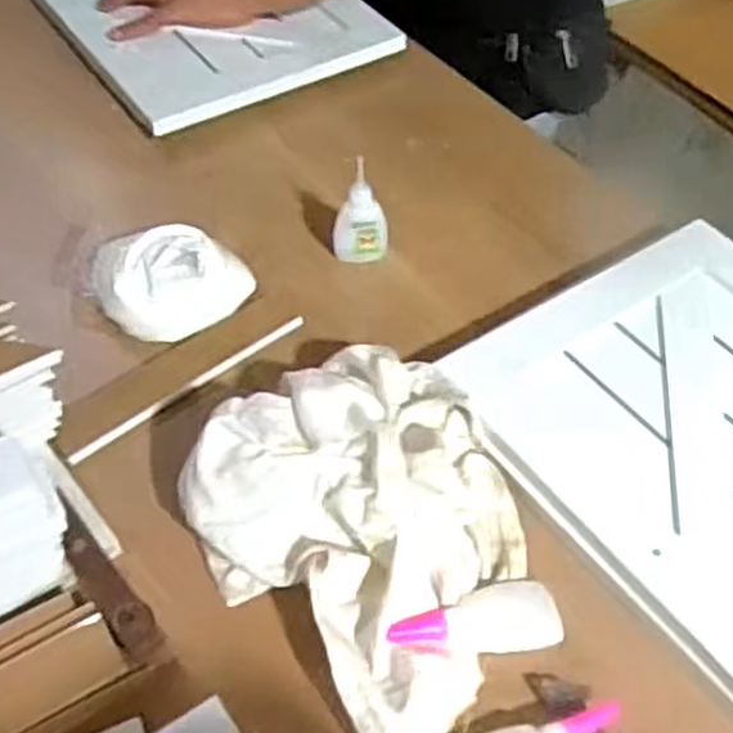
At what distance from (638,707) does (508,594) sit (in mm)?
91

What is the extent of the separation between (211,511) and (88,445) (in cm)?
12.1

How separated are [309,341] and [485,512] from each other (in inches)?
7.55

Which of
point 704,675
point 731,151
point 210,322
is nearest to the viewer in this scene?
point 704,675

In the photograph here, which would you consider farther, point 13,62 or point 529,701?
point 13,62

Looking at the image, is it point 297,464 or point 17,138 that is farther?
point 17,138

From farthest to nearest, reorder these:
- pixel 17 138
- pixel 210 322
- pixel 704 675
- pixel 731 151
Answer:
pixel 731 151 > pixel 17 138 > pixel 210 322 > pixel 704 675

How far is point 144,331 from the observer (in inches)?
24.82

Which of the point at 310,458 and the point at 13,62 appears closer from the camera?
the point at 310,458

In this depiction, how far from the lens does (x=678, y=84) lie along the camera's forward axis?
1828 mm

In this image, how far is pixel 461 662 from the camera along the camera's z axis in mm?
476

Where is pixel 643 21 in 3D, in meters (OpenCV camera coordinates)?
(0.791, -0.985, 2.444)

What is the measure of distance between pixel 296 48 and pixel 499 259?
31.6 cm

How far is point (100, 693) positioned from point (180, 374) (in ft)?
0.730

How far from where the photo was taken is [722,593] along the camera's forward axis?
0.477m

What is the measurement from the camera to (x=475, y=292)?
26.89 inches

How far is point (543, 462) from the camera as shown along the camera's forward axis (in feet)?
1.785

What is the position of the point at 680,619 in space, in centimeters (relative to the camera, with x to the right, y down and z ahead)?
(17.2, 13.8, 46.5)

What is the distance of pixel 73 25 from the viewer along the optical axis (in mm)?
862

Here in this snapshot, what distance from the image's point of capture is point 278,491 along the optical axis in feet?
1.614

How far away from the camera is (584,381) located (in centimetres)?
58.6

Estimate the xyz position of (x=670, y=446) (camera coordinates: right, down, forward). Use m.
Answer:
(0.195, 0.052, 0.547)

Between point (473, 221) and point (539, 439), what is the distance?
247 millimetres
